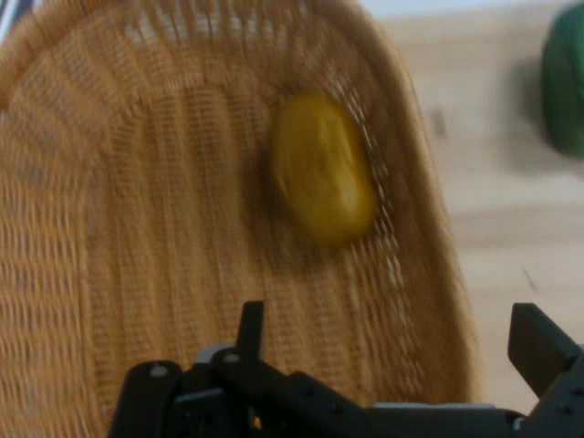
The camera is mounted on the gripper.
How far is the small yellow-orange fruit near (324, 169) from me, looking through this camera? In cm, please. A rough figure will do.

30

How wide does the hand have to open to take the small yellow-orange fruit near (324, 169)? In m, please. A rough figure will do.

0.05

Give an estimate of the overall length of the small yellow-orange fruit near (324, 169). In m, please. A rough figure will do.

0.09

